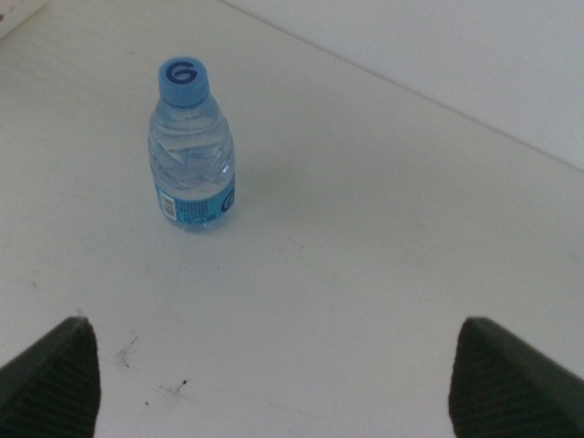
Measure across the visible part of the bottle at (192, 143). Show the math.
Real size ≈ 6.0 cm
Opposite edges: (148, 148), (231, 139)
Size in the image = √((231 − 148)² + (148 − 139)²) = 83 px
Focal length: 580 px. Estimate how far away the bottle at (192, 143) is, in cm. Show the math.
Distance from the camera = focal length × real size / size in the image = 580 × 6.0 / 83 = 41.9 cm
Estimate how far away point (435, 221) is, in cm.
51.6
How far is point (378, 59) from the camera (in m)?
0.591
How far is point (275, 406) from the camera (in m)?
0.431
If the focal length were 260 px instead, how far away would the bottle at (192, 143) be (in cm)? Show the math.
Distance from the camera = focal length × real size / size in the image = 260 × 6.0 / 83 = 18.8 cm
